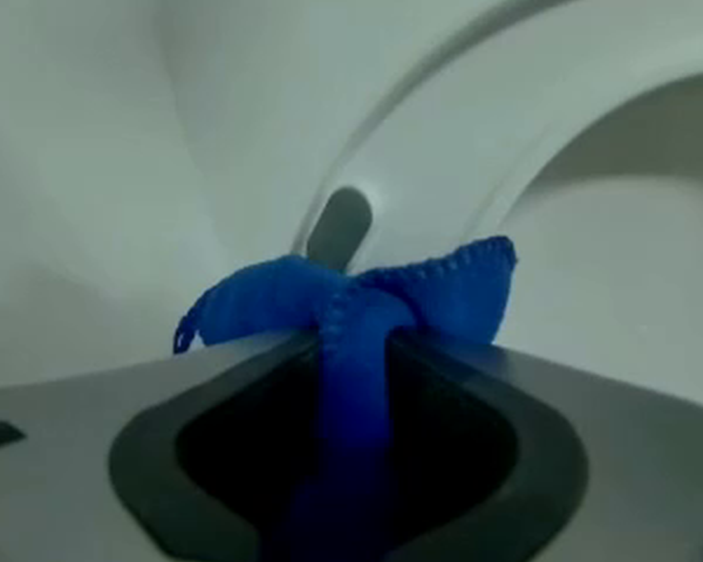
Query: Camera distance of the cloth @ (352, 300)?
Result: 10.8 centimeters
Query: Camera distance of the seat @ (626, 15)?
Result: 6.2 centimeters
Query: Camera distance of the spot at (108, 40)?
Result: 35.6 centimeters
